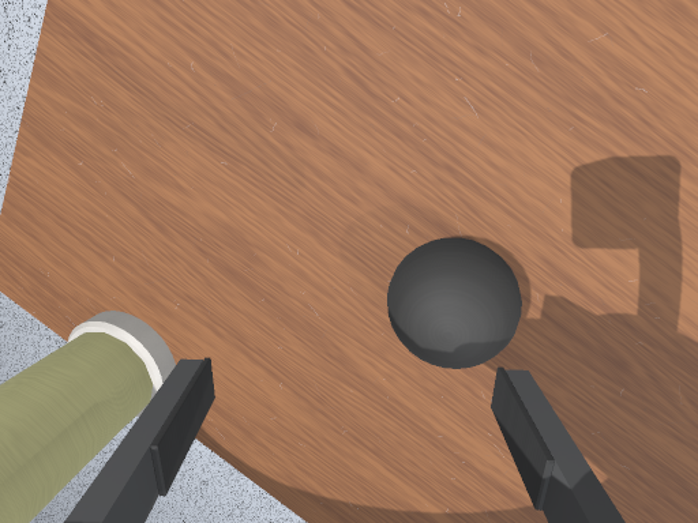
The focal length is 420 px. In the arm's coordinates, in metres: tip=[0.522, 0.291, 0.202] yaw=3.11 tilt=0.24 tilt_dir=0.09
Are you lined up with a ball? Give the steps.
Ball: at (454, 303)
Going straight down, the gripper lands at: (415, 231)
Offset right in the picture: about 0.025 m
Offset up in the picture: about -0.010 m
Picture right, in the arm's axes = (cos(yaw), sin(yaw)) = (cos(3.11), sin(3.11)) = (-1.000, 0.032)
Picture up, in the arm's axes = (-sin(yaw), cos(yaw)) = (-0.032, -1.000)
Move = offset right * picture right + offset up * picture up = 0.025 * (-1.000, 0.032) + (-0.010) * (-0.032, -1.000) = (-0.025, 0.011) m
Target = tip + move = (0.522, 0.291) + (-0.025, 0.011) = (0.497, 0.302) m
Length of the move = sqrt((-0.025)^2 + 0.011^2) = 0.027 m
Lined up (within 0.02 m)? 0.027 >= 0.02, so no
